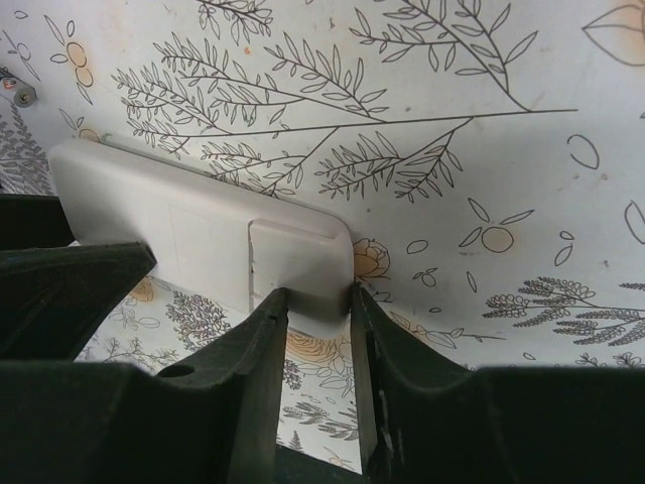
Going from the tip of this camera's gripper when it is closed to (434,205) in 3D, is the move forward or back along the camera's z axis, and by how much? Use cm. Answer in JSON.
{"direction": "back", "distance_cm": 2.5}

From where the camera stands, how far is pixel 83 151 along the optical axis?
0.16 m

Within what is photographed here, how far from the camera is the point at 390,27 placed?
10.4 centimetres

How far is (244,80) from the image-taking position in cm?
12.9

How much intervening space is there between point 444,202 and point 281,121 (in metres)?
0.06

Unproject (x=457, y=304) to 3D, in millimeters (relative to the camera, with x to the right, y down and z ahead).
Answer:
(48, 20, 140)

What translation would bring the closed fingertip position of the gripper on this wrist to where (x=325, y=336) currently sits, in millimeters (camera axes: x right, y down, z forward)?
(2, 16, 5)

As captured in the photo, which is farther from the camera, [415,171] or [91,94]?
[91,94]

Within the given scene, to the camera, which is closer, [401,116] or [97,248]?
[401,116]

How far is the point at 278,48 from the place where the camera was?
0.12 metres

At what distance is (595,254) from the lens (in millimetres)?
112

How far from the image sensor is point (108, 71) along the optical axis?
151mm

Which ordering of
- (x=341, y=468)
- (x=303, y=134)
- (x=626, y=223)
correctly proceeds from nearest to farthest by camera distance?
1. (x=626, y=223)
2. (x=303, y=134)
3. (x=341, y=468)

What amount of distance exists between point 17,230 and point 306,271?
135 mm

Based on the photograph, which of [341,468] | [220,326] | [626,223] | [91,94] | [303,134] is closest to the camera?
[626,223]

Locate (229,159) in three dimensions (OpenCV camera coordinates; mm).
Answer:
(-35, -33, 149)

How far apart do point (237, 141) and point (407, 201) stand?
6.5 cm

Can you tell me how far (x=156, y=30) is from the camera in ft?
0.44

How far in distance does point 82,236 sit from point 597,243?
0.20 metres

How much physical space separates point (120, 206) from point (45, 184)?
0.269 feet

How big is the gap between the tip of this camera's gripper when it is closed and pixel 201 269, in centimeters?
5.1

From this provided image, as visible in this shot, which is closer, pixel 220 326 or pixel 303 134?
pixel 303 134

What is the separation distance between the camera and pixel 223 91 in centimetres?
13.4

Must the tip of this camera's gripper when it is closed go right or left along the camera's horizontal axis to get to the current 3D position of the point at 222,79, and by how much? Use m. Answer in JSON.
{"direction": "left", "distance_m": 0.032}

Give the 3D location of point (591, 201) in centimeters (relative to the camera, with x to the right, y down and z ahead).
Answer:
(7.2, -1.2, 10.5)

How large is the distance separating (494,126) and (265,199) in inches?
3.10

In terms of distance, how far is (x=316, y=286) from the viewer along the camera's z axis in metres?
0.14
